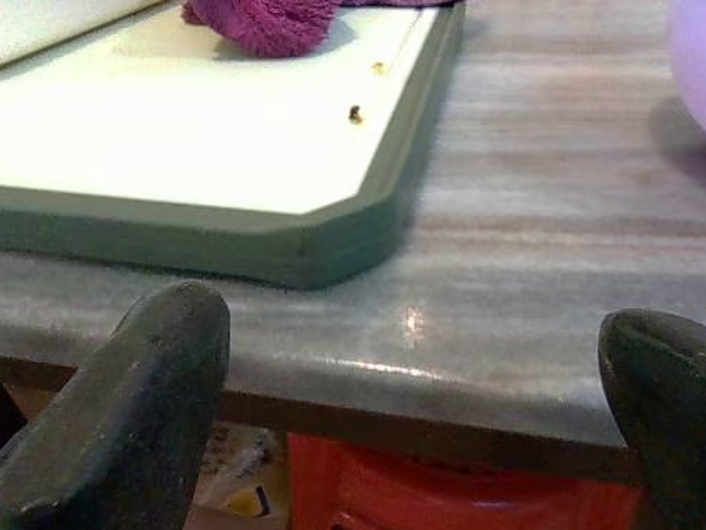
> What distance separates the point at [311, 348] from the camera in millimetres? Reply in plain English.
Estimated at 155 mm.
> depth from camera for the point at [138, 327]
Report lengths in millimetres. Reply in plain English.
About 80 mm.
> how far is the point at [311, 348] from the point at [604, 152] in real life
Report lengths in millimetres. Reply in plain English.
Close to 145 mm.
> Next: the point at [389, 418] or the point at [502, 14], which is closer to the camera? Reply in plain English.
the point at [389, 418]
> If you measured from the camera, would the point at [604, 152] or the point at [398, 17] be closer? Reply in plain English.
Going with the point at [604, 152].
> Is the point at [240, 499] less than 600 mm from the camera?
no
> how far between the point at [502, 14] and the point at [138, 327]
Report lengths in millimetres. Reply in plain English.
~361 mm
